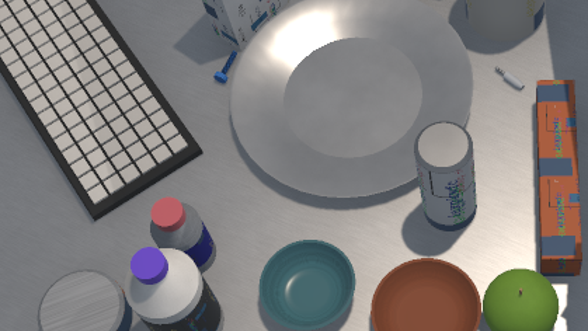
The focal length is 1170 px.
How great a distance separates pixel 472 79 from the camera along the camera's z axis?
1.20 metres

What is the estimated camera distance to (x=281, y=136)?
1.22m

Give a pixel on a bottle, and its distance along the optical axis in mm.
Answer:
(174, 300), 1036 mm

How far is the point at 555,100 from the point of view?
1146mm

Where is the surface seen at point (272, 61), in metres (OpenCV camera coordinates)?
(-0.022, -0.111, 1.259)

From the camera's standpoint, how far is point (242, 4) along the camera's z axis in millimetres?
1236

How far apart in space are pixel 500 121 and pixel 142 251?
1.312 feet

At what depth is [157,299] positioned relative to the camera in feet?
3.39

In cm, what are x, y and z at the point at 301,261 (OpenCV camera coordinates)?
(0.7, 9.4, 114.8)

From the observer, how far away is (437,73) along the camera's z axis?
48.07 inches

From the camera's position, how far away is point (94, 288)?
114.3cm

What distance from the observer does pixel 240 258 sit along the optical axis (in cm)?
117.1

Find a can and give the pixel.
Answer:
[84,316]
